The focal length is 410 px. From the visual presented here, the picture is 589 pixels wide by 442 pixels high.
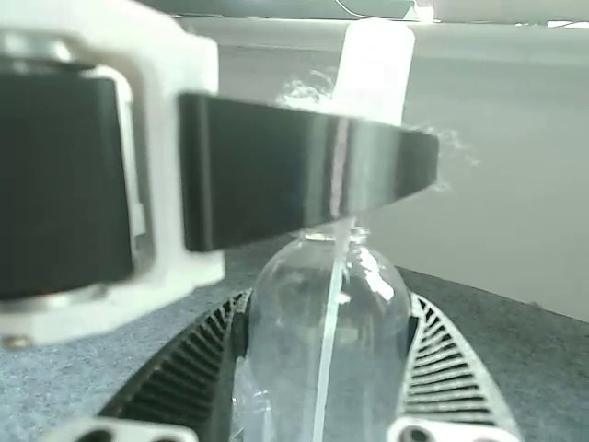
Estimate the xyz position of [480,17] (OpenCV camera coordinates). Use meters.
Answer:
(0.155, -0.180, 0.366)

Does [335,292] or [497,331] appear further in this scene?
[497,331]

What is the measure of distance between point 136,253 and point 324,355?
0.197 ft

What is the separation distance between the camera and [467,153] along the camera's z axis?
42.7 cm

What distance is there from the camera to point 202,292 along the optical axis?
0.44 m

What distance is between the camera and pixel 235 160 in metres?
0.07

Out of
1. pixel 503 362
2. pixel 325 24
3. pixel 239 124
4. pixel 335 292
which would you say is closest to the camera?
pixel 239 124

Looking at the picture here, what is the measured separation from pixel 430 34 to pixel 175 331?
1.188 ft

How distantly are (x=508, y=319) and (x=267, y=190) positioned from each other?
415mm

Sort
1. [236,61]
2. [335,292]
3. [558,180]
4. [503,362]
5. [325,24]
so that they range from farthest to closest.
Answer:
[236,61]
[325,24]
[558,180]
[503,362]
[335,292]

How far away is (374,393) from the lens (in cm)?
10.9

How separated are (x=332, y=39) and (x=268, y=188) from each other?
0.41 metres

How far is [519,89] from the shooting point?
0.39 meters

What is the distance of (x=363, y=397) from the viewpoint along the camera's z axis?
0.358ft

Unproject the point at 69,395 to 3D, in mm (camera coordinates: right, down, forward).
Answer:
(-171, 127, 303)

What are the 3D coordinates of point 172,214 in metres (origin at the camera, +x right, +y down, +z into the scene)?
(-0.021, -0.001, 0.066)

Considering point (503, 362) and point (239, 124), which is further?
point (503, 362)

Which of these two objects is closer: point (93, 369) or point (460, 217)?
point (93, 369)

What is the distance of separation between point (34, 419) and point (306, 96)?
40.5cm

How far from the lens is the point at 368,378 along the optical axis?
0.11m

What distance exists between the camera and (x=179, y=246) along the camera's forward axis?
68 millimetres

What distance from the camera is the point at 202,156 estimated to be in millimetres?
64

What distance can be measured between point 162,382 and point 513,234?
1.380 ft
